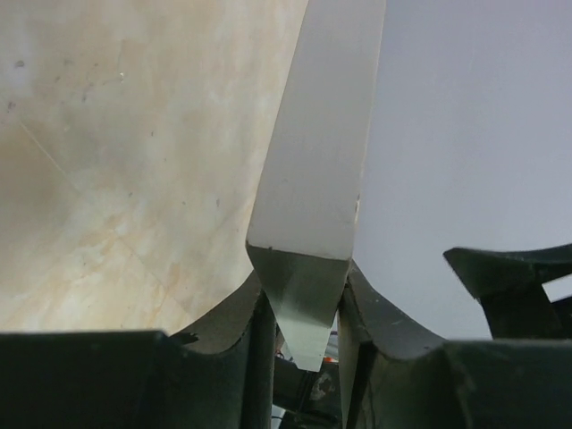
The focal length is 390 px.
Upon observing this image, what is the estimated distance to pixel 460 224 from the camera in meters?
0.671

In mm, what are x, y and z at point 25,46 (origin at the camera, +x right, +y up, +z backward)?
(-73, 47, -111)

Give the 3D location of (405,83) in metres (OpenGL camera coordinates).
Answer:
(0.186, 0.203, -0.588)

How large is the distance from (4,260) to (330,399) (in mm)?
455

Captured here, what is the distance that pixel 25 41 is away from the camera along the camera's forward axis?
0.111 m

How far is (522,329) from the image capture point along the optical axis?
0.293 metres

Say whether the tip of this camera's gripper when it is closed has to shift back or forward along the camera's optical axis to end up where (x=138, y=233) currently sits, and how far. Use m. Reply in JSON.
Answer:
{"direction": "forward", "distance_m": 0.040}

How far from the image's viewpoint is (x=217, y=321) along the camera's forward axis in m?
0.084

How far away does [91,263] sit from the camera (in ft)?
0.539

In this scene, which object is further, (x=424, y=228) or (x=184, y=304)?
(x=424, y=228)

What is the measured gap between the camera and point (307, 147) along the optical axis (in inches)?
3.45

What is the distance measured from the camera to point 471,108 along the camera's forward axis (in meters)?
0.572

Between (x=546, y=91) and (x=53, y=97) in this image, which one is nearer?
(x=53, y=97)

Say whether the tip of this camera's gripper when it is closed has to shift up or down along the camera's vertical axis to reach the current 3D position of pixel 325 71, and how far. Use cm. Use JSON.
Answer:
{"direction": "up", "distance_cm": 5.5}

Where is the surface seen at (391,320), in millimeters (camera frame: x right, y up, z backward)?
(24, -23, -84)

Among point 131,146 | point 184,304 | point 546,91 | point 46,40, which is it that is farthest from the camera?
point 546,91

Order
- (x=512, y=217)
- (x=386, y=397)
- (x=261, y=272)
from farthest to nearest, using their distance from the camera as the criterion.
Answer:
(x=512, y=217)
(x=261, y=272)
(x=386, y=397)

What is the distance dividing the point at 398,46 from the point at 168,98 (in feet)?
1.605

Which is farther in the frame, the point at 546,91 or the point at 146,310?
the point at 546,91

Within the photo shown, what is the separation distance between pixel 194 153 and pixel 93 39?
3.49 inches

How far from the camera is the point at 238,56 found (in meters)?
0.229

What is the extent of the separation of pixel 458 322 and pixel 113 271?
759 millimetres

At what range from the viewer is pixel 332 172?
0.085m

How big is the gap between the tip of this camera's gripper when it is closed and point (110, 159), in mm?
88

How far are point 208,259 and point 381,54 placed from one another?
1.495 ft

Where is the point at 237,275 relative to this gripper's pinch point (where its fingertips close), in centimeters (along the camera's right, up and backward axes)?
(-5.2, -3.6, -20.1)

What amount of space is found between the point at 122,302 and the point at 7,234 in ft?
0.261
